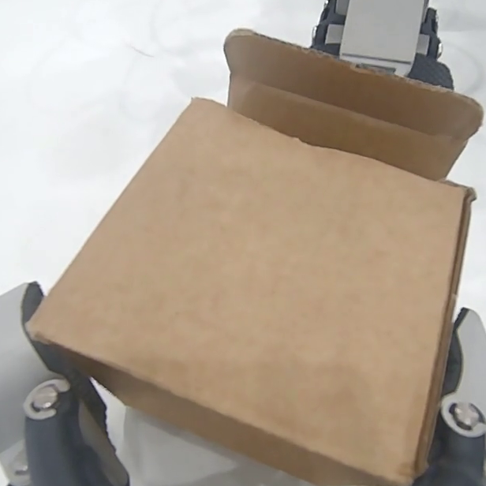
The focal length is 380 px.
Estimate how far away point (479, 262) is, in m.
0.187
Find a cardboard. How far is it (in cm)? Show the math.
Pixel: (263, 295)
Opposite edges: (112, 207), (452, 308)
Size in pixels = sqrt((452 - 112)^2 + (308 - 207)^2) = 355 px
True size: about 8.4 cm
Depth = focal length * true size / size in pixels = 380 * 8.4 / 355 = 9.0 cm
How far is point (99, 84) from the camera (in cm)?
23.1
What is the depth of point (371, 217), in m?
0.094
